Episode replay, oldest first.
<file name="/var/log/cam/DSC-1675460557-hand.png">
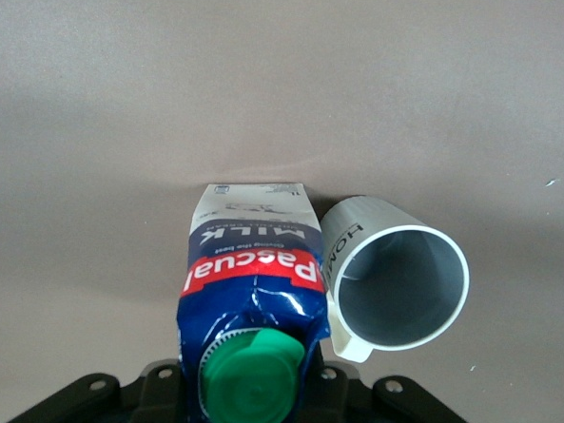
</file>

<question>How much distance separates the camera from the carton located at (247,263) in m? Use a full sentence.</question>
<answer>Measured from the camera, the carton located at (247,263) is 0.126 m away.</answer>
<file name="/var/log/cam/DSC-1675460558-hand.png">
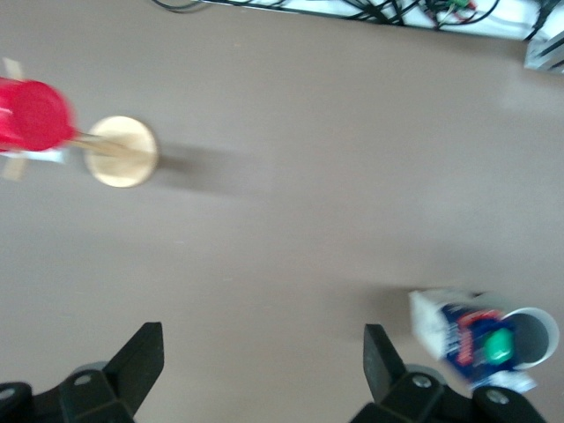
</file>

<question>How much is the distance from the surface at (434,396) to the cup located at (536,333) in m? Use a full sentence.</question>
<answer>The Euclidean distance from the surface at (434,396) to the cup located at (536,333) measures 0.527 m.</answer>
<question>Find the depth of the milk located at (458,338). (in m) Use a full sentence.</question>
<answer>The milk located at (458,338) has a depth from the camera of 0.426 m.</answer>
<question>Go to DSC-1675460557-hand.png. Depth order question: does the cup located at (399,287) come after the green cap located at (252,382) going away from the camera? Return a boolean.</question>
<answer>true</answer>
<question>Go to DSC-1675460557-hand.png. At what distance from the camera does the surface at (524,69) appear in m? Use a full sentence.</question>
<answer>From the lens, the surface at (524,69) is about 0.282 m away.</answer>
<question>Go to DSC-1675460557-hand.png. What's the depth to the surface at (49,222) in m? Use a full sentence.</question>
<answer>The distance from the camera to the surface at (49,222) comes out to 0.288 m.</answer>
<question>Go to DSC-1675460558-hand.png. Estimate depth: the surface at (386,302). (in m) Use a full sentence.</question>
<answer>The range from the camera to the surface at (386,302) is 0.581 m.</answer>
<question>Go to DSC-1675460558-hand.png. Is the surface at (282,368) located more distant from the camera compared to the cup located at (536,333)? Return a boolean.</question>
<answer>true</answer>
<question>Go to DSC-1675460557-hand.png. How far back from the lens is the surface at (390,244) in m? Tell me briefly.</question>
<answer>The surface at (390,244) sits 0.299 m from the camera.</answer>
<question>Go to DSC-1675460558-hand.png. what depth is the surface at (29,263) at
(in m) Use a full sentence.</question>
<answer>The estimated depth of the surface at (29,263) from the camera is 0.624 m.</answer>
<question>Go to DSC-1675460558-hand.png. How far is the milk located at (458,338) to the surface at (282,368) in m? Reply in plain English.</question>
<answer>Straight-line distance, the milk located at (458,338) to the surface at (282,368): 0.304 m.</answer>
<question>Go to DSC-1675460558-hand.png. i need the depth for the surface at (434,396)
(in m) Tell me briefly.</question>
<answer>The surface at (434,396) sits 0.097 m from the camera.</answer>
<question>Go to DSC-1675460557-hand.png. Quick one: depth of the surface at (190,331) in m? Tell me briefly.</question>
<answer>The surface at (190,331) is at a depth of 0.114 m.</answer>
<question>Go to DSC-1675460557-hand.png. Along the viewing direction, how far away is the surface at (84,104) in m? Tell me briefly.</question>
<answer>The camera depth at the surface at (84,104) is 0.269 m.</answer>
